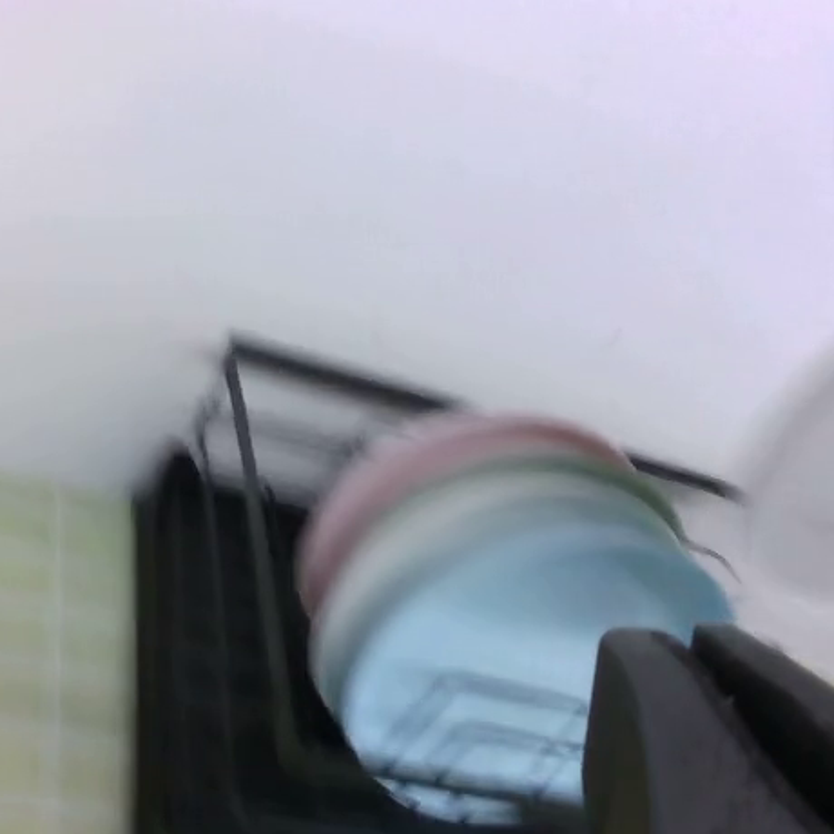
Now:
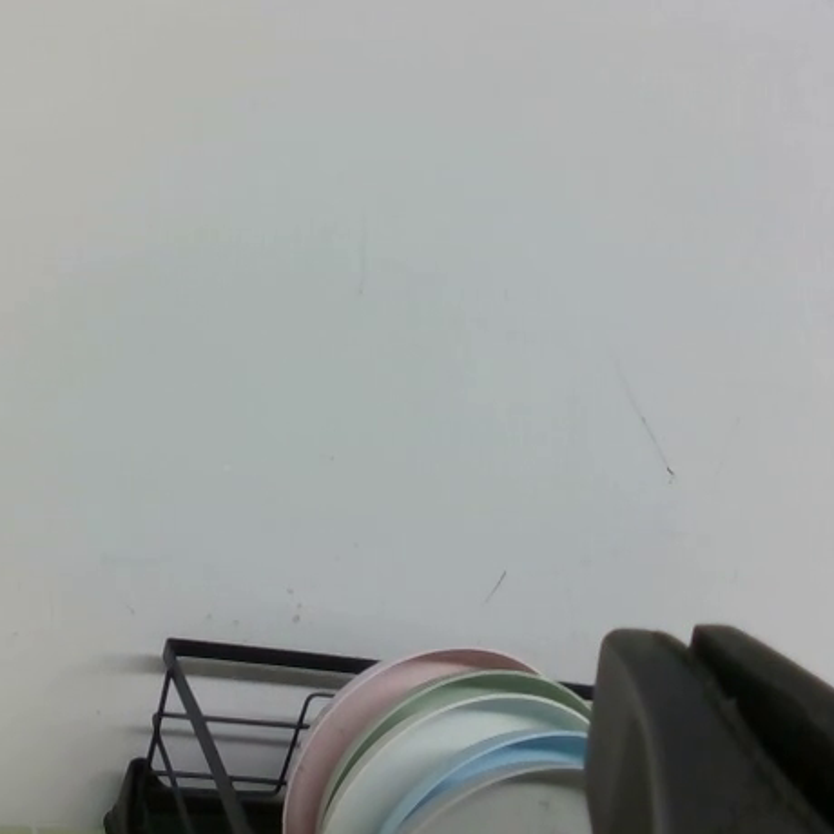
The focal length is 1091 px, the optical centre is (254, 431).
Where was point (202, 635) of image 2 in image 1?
[266, 337]
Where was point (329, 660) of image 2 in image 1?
[399, 394]
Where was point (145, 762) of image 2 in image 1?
[186, 449]
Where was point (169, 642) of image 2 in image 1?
[232, 342]
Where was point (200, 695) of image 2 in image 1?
[254, 396]
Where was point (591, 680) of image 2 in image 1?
[680, 461]
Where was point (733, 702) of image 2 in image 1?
on the gripper
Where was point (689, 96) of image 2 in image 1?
out of view
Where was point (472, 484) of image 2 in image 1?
[615, 227]
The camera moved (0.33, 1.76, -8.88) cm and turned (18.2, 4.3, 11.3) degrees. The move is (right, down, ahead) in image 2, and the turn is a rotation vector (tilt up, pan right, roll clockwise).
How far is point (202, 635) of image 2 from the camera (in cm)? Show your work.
Match in image 1: (266, 337)
Lens distortion: small
Corrected for the turn = (266, 337) rotated by (-18.2, -4.3, -11.3) degrees = (199, 694)
Parallax in y = 694 − 635 = 59 px
Pixels from centre = 694 − 431 = 263 px
Depth = (focal length × move down − pixels from centre × move ahead) ÷ parallax = (1091 × 1.76 − 263 × (-8.88)) ÷ 59 = (1920.16 − (-2335.44)) ÷ 59 = 4255.6 ÷ 59 = 72.1 cm
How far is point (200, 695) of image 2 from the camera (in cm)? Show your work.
Match in image 1: (254, 396)
Lens distortion: small
Corrected for the turn = (254, 396) rotated by (-18.2, -4.3, -11.3) degrees = (198, 759)
Parallax in y = 759 − 695 = 64 px
Pixels from centre = 759 − 431 = 328 px
Depth = (focal length × move down − pixels from centre × move ahead) ÷ parallax = (1091 × 1.76 − 328 × (-8.88)) ÷ 64 = (1920.16 − (-2912.64)) ÷ 64 = 4832.8 ÷ 64 = 75.5 cm
